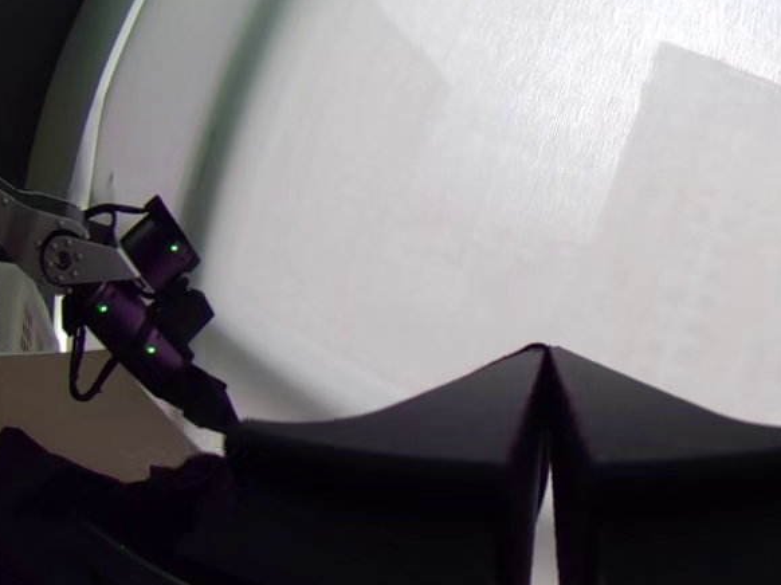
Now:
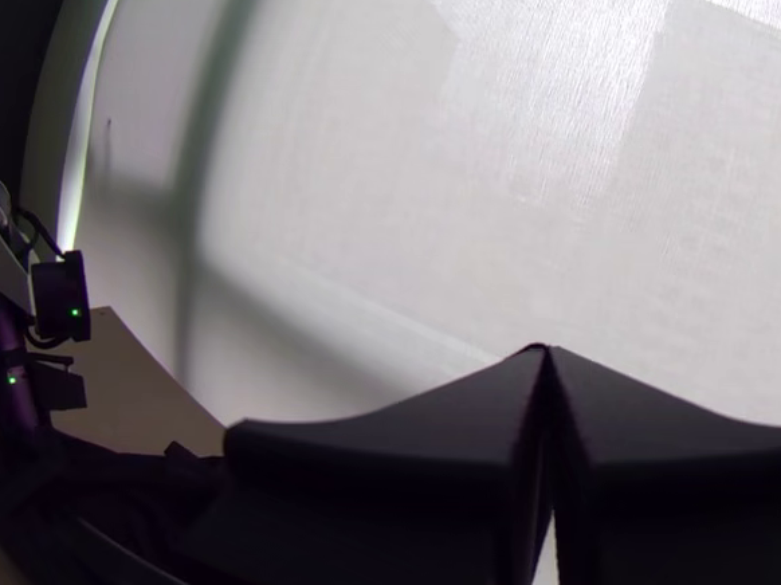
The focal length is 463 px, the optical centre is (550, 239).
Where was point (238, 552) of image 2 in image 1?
on the gripper
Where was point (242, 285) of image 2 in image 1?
[236, 342]
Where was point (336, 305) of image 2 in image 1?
[320, 366]
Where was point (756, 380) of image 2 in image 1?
hidden
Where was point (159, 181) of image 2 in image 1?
hidden
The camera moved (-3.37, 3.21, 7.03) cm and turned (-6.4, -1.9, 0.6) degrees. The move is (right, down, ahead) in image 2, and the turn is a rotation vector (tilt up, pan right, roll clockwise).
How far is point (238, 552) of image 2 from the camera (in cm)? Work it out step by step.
Match in image 1: it moves with the camera, so can't triangulate
Depth ≈ 2.7 cm
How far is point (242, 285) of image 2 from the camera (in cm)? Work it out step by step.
Match in image 1: (236, 342)
Lens distortion: too large to triangulate
Depth ≈ 51.4 cm
